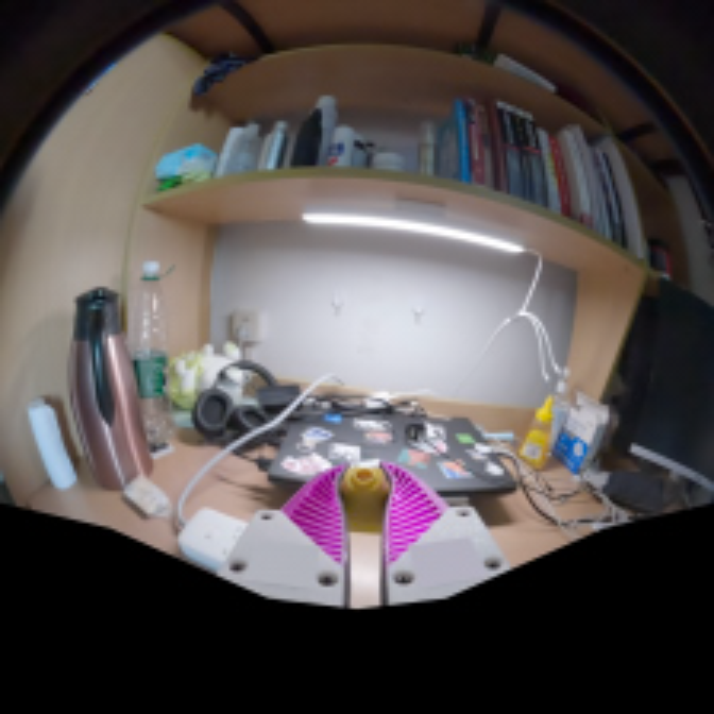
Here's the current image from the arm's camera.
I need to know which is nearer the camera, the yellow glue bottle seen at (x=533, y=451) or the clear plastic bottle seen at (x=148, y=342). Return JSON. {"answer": "clear plastic bottle"}
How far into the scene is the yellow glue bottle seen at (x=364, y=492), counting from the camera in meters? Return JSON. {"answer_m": 0.124}
